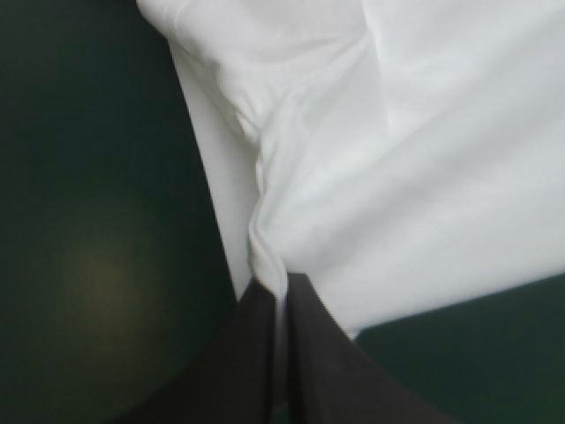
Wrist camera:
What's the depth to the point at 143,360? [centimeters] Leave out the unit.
18.4
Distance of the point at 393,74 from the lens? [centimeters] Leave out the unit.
17.5
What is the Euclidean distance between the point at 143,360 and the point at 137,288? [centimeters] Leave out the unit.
3.0
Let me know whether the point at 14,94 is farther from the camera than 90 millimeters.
Yes.
